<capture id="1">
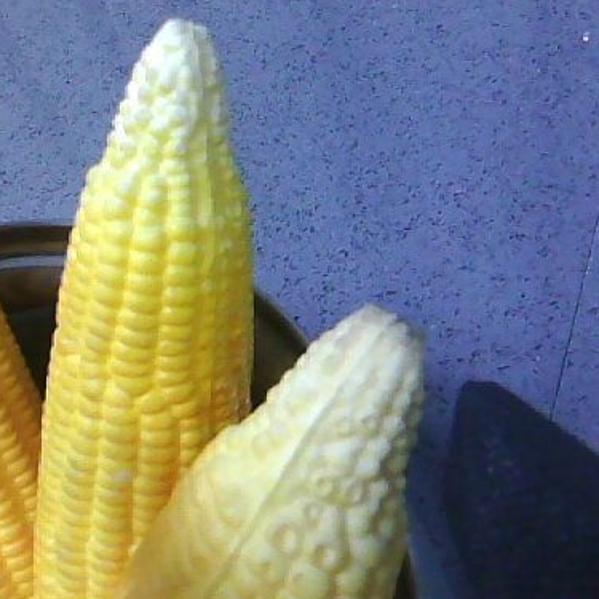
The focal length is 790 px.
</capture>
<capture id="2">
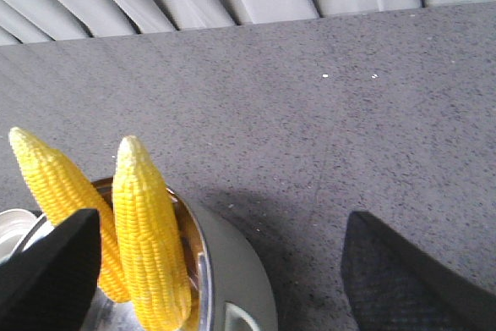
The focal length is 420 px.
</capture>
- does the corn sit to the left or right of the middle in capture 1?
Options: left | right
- left
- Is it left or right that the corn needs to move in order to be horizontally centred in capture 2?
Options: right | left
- right
